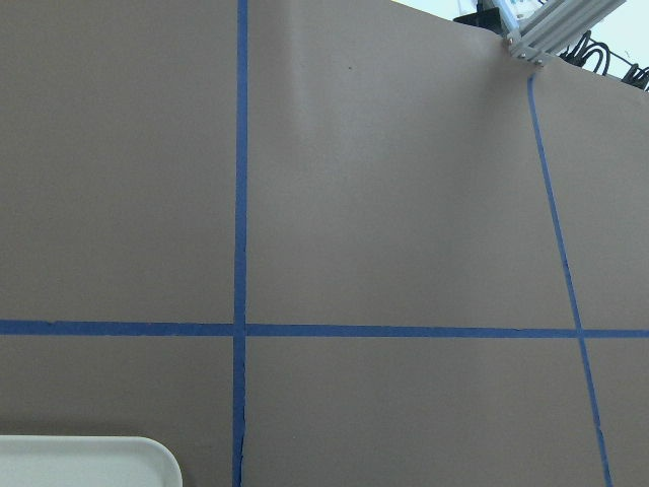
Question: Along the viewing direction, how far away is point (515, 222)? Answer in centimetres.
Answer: around 55.1 cm

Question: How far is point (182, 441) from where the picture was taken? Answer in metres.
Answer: around 0.338 m

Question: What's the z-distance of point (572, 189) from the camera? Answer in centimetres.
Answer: around 61.5 cm

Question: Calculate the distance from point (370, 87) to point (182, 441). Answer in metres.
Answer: around 0.391 m

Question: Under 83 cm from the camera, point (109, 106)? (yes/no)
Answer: yes

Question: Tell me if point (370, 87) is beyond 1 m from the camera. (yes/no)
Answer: no

